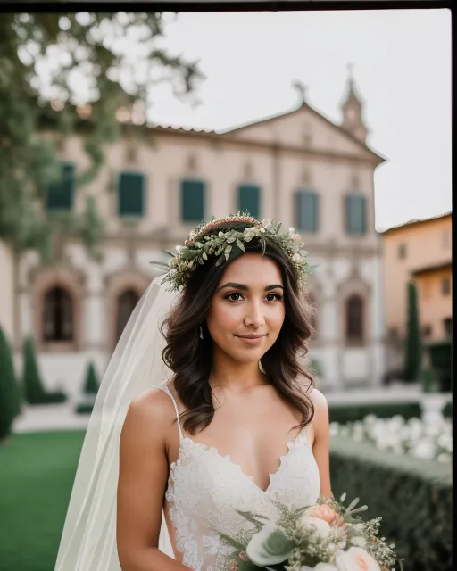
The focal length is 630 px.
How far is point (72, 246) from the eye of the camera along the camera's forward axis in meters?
7.79

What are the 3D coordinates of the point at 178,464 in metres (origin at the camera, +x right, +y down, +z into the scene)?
(-0.12, 0.42, 1.46)

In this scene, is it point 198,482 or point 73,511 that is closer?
point 198,482

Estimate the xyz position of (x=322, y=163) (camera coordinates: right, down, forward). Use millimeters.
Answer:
(1215, -1572, 8117)

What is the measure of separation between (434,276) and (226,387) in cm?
668

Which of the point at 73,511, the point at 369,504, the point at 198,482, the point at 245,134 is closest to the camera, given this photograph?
the point at 198,482

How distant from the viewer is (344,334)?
8273mm

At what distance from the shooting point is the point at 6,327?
7.46 metres

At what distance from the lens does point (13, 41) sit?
5.25 m

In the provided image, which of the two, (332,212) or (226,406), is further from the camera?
(332,212)

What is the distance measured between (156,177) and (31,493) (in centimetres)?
388

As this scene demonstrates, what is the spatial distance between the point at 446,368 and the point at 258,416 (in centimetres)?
745

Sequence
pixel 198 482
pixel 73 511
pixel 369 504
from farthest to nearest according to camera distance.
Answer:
pixel 369 504, pixel 73 511, pixel 198 482

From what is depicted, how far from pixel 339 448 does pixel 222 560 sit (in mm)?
2666

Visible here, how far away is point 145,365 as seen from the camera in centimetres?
181

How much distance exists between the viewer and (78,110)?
7184 millimetres

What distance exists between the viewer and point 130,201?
7711 mm

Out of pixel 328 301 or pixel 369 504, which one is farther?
pixel 328 301

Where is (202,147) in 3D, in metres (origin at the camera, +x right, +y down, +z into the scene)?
(-0.32, -1.67, 7.64)

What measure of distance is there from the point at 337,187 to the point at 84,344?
3.75 metres

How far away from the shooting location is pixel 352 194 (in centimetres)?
804

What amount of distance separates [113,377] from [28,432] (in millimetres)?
6221

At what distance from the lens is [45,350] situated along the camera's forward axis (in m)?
7.62
